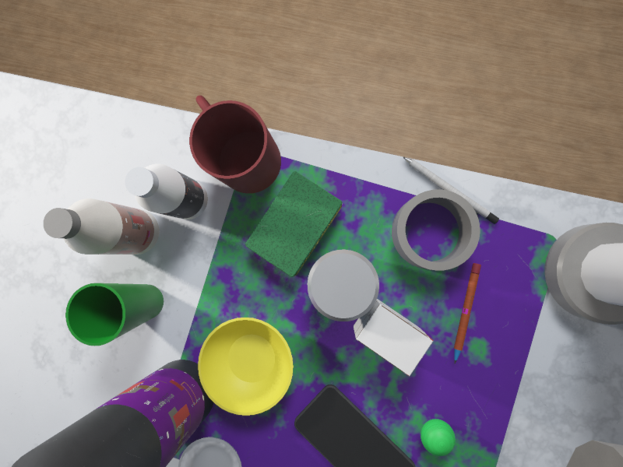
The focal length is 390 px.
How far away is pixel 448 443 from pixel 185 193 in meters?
0.419

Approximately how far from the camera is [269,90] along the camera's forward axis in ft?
4.841

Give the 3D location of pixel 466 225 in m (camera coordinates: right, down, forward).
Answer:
(0.186, -0.010, 0.469)

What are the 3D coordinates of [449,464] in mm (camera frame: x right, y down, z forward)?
(172, 288, 487)

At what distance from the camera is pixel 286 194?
0.484 meters

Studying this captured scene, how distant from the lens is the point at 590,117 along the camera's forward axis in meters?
1.389

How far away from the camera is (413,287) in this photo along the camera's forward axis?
1.647ft

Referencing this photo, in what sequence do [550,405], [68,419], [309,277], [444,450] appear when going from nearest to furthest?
[309,277], [444,450], [550,405], [68,419]

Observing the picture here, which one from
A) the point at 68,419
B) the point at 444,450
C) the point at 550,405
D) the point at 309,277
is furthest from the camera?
the point at 68,419

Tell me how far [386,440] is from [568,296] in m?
0.278

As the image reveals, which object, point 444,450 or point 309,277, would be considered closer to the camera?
point 309,277

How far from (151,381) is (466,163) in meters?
1.295

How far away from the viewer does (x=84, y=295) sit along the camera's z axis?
0.432m

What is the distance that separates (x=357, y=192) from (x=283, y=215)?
10.5 centimetres

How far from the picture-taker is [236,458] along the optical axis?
49.5 centimetres

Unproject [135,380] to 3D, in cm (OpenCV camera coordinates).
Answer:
(-23.6, 19.7, 52.2)

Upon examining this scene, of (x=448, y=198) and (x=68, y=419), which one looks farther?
(x=68, y=419)

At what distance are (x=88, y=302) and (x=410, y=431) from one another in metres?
0.419

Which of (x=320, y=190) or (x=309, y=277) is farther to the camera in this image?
(x=320, y=190)

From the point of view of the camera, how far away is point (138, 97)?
4.955ft

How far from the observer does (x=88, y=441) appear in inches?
11.70

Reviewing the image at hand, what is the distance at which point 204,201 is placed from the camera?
0.516 meters

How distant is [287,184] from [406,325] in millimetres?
218
